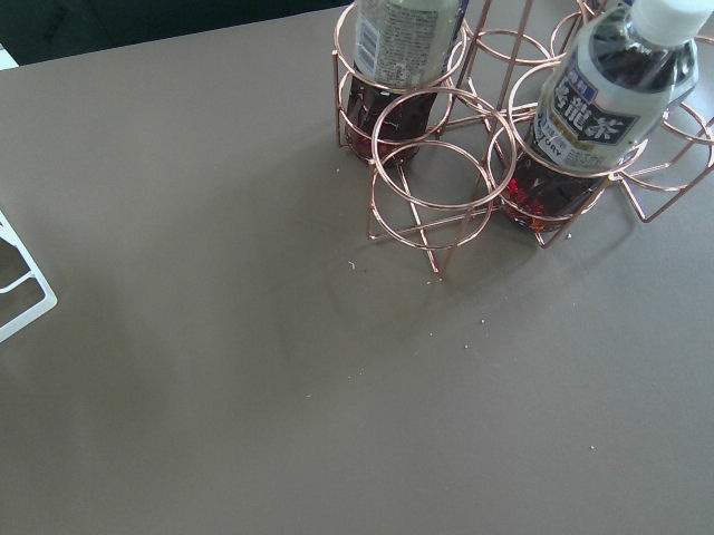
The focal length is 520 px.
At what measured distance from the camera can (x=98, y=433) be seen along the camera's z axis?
35.6 centimetres

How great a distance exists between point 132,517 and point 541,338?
0.31 metres

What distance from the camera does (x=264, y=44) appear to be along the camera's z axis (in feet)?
1.57

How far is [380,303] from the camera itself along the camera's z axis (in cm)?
39.2

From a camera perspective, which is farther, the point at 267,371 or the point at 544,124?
the point at 267,371

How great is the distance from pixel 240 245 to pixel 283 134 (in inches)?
4.25

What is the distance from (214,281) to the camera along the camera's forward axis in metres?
0.40

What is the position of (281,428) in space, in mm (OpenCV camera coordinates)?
(-52, 109, 359)

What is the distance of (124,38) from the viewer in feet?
1.71

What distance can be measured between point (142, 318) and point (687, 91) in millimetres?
370

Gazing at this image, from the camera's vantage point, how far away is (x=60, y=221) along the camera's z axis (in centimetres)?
41.2

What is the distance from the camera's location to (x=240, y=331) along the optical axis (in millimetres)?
383

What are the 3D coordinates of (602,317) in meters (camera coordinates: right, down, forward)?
(0.185, 0.035, 0.391)

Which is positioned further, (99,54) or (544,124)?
(99,54)

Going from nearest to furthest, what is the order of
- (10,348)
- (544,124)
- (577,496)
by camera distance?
(544,124) < (577,496) < (10,348)

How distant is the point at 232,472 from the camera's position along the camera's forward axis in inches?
13.73

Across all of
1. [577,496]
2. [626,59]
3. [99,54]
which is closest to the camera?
[626,59]

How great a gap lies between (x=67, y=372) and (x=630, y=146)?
15.51 inches

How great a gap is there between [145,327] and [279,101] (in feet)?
0.73

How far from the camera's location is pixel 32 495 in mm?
342

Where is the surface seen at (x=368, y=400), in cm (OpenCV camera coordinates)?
(0.8, 9.2, 36.6)

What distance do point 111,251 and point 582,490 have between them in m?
0.38
